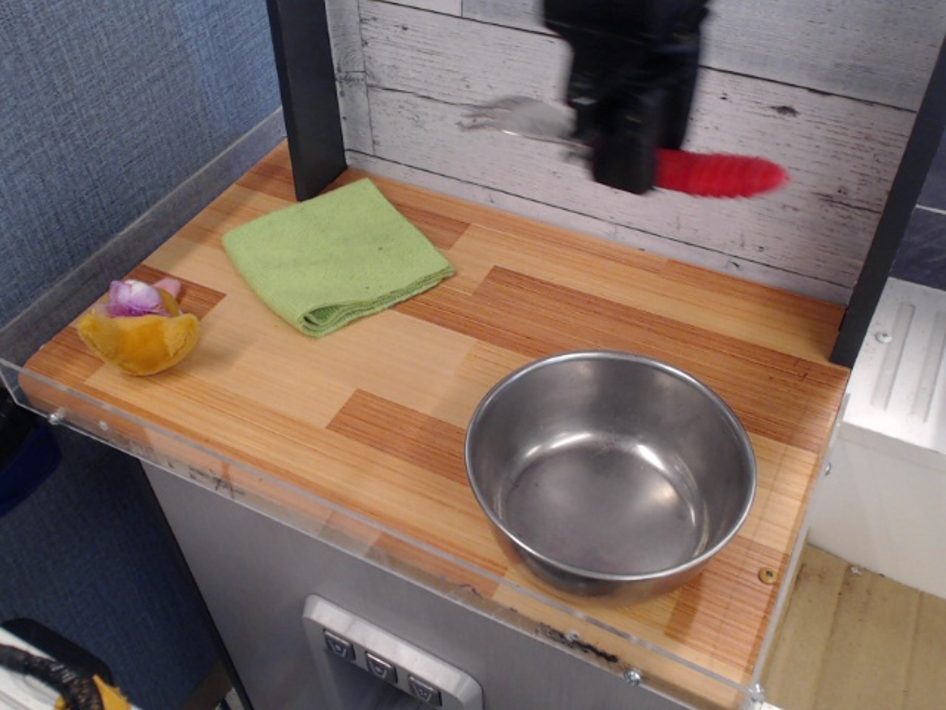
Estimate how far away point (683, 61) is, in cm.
33.9
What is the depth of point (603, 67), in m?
0.30
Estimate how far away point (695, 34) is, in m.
0.34
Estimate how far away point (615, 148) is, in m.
0.35
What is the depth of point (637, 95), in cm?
31.7
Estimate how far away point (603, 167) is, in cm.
35.9
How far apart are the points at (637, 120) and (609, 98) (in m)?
0.01
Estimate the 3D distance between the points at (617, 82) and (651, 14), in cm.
2.6
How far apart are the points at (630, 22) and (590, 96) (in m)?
0.04
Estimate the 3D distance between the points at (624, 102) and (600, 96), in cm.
2.5
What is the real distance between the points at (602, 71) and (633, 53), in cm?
1.4
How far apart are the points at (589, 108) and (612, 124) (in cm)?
2.0
